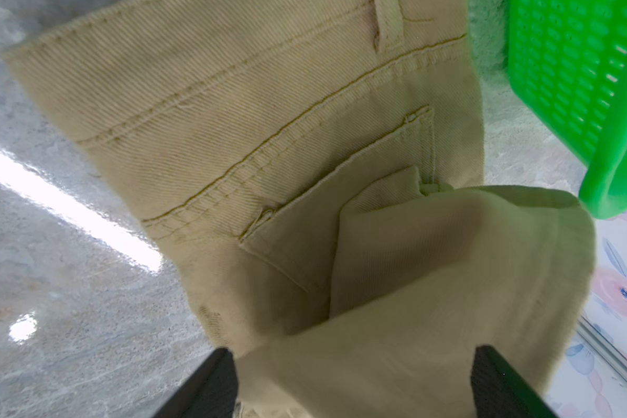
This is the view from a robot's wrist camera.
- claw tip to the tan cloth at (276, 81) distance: 9.6 cm
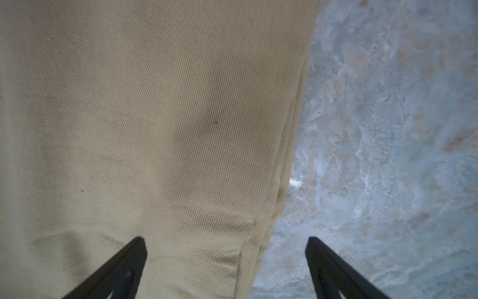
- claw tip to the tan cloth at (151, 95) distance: 10.1 cm
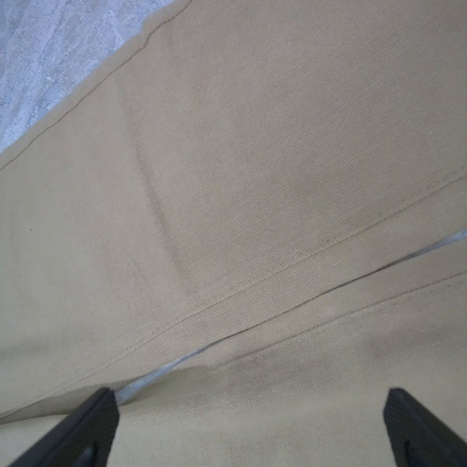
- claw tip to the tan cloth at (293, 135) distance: 14.2 cm
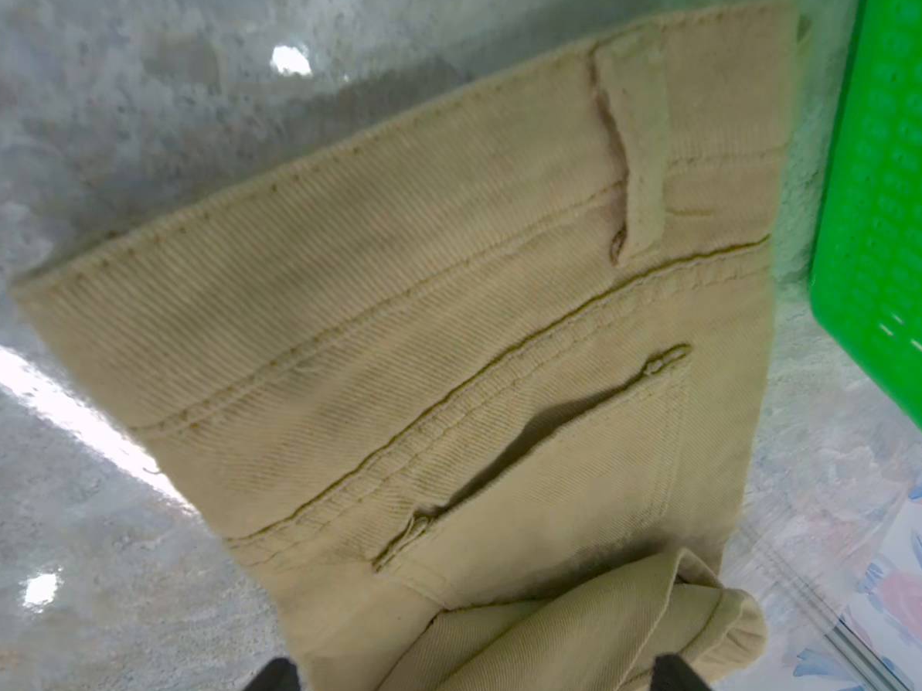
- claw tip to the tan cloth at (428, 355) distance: 6.4 cm
